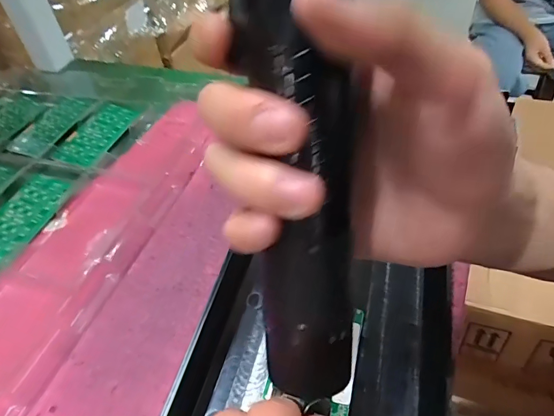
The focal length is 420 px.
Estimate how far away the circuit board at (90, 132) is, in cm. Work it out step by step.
Edges: (66, 163), (126, 108)
True size ≈ 8.6 cm
Apparent size = √((126 − 66)² + (163 − 108)²) = 81 px
Distance from the camera = focal length × true size ÷ apparent size = 420 × 8.6 ÷ 81 = 44.6 cm
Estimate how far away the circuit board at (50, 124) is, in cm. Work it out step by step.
Edges: (20, 154), (83, 98)
True size ≈ 9.4 cm
Apparent size = √((83 − 20)² + (154 − 98)²) = 84 px
Distance from the camera = focal length × true size ÷ apparent size = 420 × 9.4 ÷ 84 = 47.0 cm
